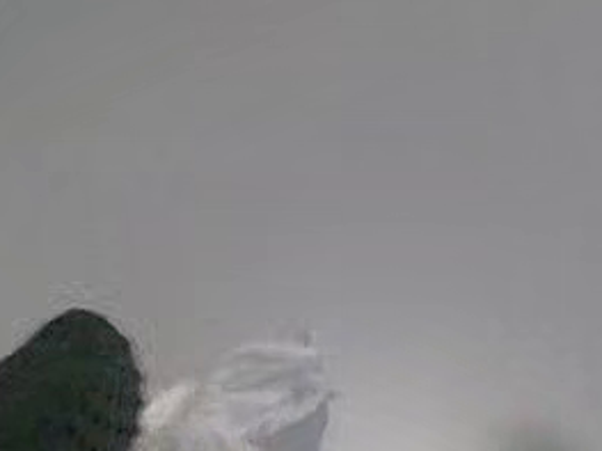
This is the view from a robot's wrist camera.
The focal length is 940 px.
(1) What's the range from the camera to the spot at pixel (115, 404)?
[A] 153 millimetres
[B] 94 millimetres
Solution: [B]
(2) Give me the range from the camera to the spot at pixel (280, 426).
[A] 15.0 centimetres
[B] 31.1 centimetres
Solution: [A]
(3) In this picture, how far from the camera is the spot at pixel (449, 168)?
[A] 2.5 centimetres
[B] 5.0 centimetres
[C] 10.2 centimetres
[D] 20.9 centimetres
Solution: [D]
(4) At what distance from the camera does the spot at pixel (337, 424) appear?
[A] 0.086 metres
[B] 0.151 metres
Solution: [B]
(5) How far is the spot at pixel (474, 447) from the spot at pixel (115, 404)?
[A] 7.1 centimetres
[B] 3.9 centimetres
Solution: [A]
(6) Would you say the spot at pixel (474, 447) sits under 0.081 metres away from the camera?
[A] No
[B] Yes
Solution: [A]
